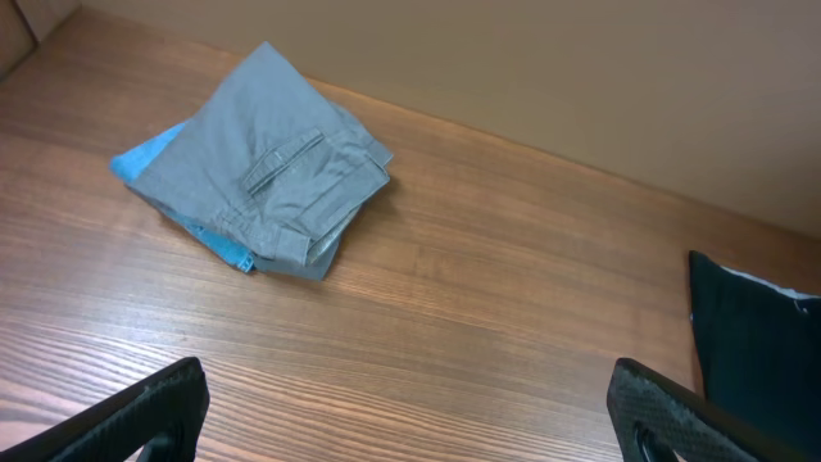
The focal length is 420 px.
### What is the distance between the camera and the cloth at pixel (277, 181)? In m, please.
It's about 0.533 m away.

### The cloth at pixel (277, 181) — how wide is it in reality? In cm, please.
roughly 23.0 cm

